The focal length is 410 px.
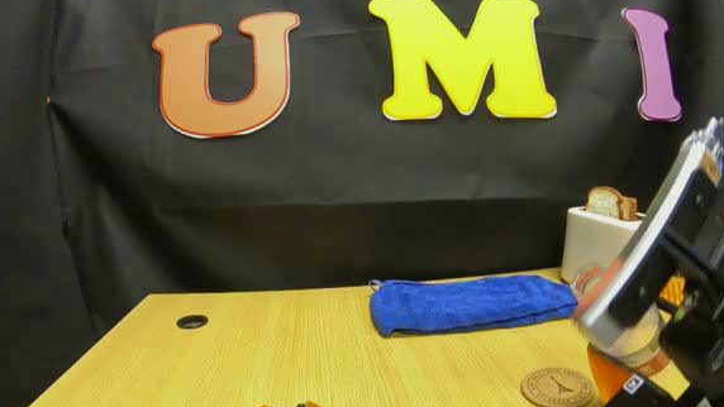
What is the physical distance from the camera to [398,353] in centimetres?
49.9

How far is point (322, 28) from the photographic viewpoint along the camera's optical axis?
2.434 ft

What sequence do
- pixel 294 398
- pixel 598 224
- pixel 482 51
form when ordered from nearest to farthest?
pixel 294 398, pixel 598 224, pixel 482 51

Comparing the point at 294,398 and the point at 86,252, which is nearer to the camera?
the point at 294,398

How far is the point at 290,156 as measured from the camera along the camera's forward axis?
29.11 inches

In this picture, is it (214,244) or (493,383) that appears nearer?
(493,383)

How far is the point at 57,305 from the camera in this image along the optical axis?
664 millimetres

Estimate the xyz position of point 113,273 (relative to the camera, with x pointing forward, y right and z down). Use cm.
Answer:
(75.7, -54.4, 16.8)

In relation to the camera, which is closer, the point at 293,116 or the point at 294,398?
the point at 294,398

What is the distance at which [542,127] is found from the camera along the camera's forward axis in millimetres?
729

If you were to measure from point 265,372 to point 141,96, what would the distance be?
0.672m

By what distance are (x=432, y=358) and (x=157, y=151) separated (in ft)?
2.166

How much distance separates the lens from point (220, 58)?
74.6 centimetres

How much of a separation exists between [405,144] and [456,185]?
125 mm

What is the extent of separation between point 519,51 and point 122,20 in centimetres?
86.1

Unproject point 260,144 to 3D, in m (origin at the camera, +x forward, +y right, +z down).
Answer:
(0.740, -0.188, -0.129)

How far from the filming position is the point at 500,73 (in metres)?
0.720

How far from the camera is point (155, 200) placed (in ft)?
2.421

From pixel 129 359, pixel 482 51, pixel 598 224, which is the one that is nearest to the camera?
pixel 129 359

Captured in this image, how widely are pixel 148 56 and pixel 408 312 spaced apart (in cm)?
77.9

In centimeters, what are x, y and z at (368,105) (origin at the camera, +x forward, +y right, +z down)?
(74.1, 1.8, -20.9)

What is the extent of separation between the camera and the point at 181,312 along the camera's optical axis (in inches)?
24.54

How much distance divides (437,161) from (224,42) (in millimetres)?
505
